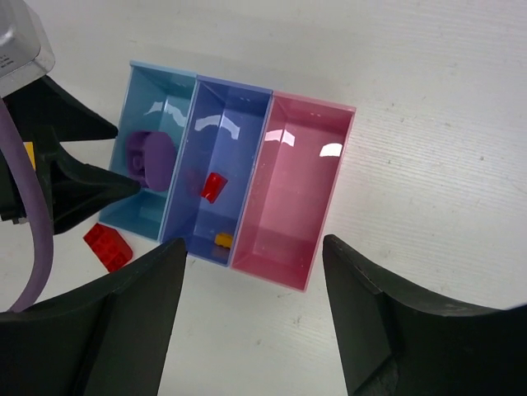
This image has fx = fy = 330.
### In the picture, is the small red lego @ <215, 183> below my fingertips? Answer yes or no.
no

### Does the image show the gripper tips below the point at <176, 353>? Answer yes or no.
no

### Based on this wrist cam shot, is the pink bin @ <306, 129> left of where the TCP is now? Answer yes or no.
no

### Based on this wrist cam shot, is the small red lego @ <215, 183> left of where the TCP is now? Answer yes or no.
yes

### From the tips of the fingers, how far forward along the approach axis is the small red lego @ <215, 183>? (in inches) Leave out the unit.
6.4

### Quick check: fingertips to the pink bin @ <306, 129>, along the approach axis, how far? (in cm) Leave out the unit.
20.2

